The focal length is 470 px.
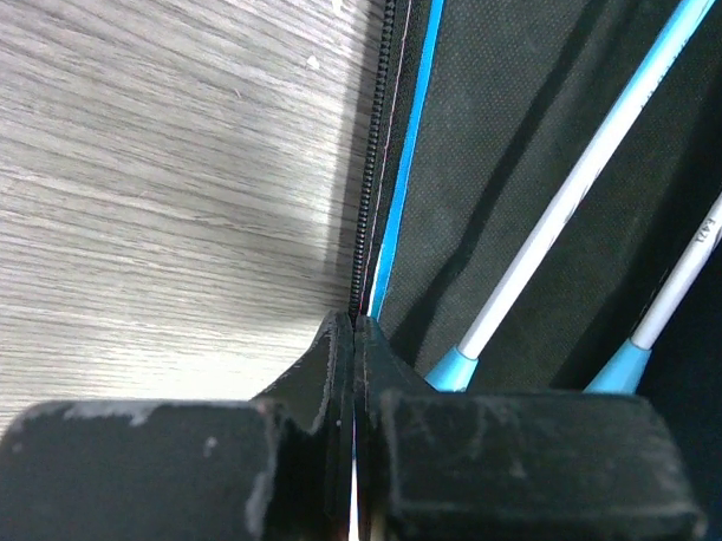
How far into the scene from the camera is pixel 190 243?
0.126m

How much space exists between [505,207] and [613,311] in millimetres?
77

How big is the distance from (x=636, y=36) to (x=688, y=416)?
133mm

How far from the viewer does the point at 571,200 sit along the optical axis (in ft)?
0.446

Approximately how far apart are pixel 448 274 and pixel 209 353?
0.083m

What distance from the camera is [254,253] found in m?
0.135

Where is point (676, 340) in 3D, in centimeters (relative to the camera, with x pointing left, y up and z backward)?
(-12.1, -2.7, -17.5)

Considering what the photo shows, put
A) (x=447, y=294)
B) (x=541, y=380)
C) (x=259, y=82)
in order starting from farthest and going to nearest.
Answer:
(x=541, y=380) > (x=447, y=294) > (x=259, y=82)

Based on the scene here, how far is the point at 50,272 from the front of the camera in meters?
0.115

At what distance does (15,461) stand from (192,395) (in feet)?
0.410

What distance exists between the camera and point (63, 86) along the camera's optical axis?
0.099 m

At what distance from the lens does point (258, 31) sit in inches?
4.25

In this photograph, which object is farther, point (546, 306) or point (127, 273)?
point (546, 306)

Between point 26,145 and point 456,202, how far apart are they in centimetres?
11.6

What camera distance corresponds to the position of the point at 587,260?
17.8 cm

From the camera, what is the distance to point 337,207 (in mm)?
138

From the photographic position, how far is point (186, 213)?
12.1 cm

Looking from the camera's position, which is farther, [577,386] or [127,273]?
[577,386]

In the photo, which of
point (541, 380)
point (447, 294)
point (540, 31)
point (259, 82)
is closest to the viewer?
point (259, 82)

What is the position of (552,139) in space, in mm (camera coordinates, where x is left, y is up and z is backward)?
(-63, 43, -152)

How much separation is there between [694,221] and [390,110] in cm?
13.8

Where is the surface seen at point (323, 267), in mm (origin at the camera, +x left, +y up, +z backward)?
(12, 1, -146)

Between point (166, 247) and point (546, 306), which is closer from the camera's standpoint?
point (166, 247)
